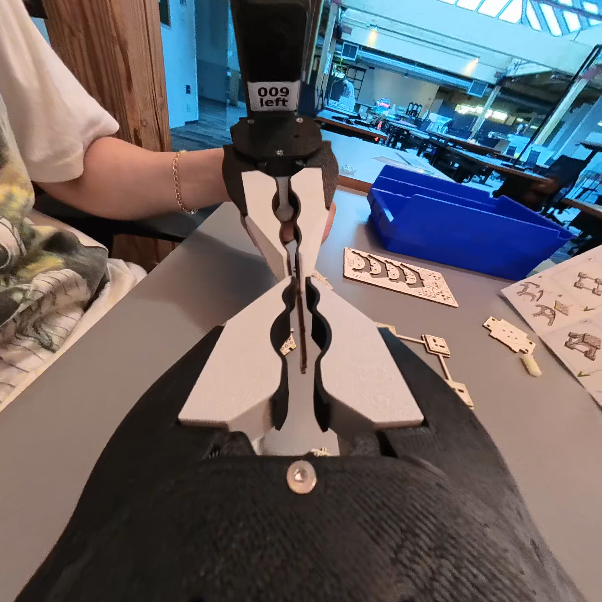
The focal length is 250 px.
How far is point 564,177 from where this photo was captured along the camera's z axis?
295.3cm

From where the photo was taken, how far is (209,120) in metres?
4.836

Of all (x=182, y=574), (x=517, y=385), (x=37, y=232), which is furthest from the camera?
(x=517, y=385)

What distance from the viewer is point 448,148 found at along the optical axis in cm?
340.8

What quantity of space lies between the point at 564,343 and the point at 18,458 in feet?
1.676

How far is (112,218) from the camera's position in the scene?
356mm

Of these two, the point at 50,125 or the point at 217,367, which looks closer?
the point at 217,367

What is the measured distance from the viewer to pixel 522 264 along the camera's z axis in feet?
1.461

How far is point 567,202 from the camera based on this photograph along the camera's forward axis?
65.94 inches

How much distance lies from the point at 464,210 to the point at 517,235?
10.8 cm

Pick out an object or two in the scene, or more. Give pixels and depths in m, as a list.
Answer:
- cut-out wooden sheet (400, 277): 0.385 m

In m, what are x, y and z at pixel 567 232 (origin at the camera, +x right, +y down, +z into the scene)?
(0.436, -0.112, 0.414)

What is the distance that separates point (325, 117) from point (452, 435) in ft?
10.492

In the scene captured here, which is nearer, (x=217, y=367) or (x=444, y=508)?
(x=444, y=508)

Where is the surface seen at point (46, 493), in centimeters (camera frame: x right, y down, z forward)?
(-12.9, 9.7, 12.8)

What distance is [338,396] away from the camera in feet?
0.227

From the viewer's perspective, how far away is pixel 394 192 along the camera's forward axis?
1.857 feet

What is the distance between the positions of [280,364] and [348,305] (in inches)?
1.64
